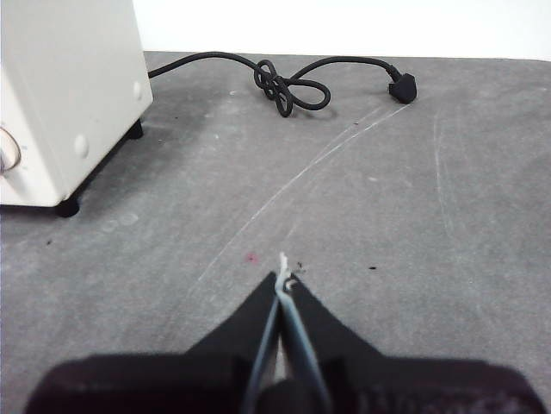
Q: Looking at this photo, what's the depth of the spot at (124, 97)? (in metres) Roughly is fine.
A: 0.38 m.
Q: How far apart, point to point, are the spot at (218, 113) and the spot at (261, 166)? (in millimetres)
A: 144 mm.
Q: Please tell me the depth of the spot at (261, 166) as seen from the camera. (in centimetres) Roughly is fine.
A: 40 cm.
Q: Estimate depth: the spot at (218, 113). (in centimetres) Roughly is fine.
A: 50 cm.
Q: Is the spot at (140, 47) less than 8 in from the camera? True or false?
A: False.
